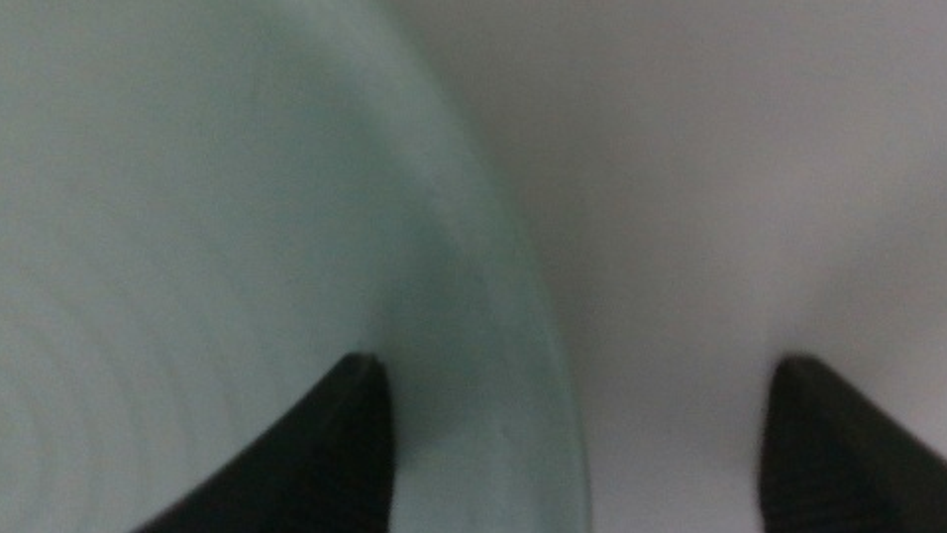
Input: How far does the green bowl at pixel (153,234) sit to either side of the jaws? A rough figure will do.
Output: Best guess: 5 cm to the left.
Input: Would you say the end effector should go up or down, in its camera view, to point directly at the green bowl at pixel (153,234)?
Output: Should be up.
